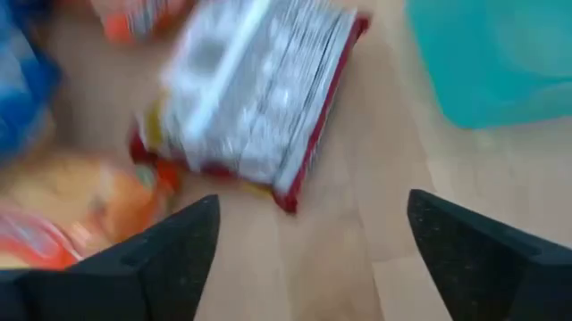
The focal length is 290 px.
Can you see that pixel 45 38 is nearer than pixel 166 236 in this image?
No

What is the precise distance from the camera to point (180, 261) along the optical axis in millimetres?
75

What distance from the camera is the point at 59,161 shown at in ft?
0.502

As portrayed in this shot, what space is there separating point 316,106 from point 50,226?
14.5cm

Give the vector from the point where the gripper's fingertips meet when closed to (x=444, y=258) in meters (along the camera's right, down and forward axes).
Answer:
(0.036, 0.010, -0.024)

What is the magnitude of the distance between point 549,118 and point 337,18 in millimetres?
147

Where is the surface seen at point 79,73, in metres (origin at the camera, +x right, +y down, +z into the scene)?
(-0.160, -0.068, 0.224)

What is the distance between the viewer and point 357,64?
0.676 feet

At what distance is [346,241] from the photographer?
16.9 centimetres

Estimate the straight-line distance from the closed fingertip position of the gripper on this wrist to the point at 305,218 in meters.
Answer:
0.068

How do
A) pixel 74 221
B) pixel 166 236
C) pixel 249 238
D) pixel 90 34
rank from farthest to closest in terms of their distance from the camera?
pixel 90 34, pixel 249 238, pixel 74 221, pixel 166 236

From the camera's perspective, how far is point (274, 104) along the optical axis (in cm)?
15.2

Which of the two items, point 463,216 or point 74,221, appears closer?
point 463,216

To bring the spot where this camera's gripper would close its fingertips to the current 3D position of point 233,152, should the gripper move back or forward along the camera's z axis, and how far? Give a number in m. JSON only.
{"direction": "forward", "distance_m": 0.038}

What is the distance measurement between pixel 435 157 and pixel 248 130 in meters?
0.118

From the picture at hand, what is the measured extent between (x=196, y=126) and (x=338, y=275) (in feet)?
0.369

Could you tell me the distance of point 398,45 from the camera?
208 millimetres

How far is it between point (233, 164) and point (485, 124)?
0.158 meters

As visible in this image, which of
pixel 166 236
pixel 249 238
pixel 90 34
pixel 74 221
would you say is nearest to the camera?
pixel 166 236

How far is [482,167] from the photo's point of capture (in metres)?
0.175

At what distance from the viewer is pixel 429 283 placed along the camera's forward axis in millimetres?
158

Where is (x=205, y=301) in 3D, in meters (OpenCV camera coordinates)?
(-0.046, 0.081, 0.165)

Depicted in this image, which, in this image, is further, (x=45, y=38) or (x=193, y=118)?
(x=45, y=38)

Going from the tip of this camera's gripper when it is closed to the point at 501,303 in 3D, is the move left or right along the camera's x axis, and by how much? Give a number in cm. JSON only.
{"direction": "right", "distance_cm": 3.9}

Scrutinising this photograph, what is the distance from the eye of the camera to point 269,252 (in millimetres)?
170

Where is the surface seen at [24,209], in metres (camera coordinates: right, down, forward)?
(-0.130, 0.024, 0.143)

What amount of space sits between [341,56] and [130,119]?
0.499 ft
